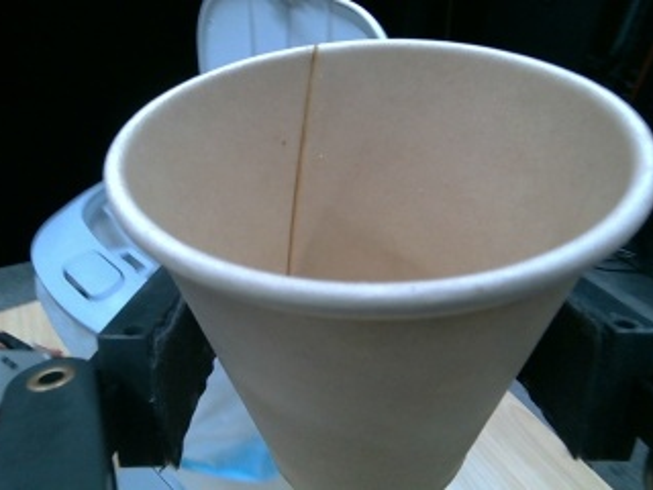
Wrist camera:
The scene depth at the point at (374, 254) is 13.3 centimeters.
Comparing the cup near (378, 254) with the point at (227, 231), the nearer to the camera is the point at (227, 231).
The scene depth at the point at (551, 160) is 7.9 centimeters.
The z-distance from the camera to the point at (405, 143) is 10.2 centimeters.
Measured in 3D, the distance from the point at (223, 454) to the cup near (378, 254) is 18.5 centimeters.
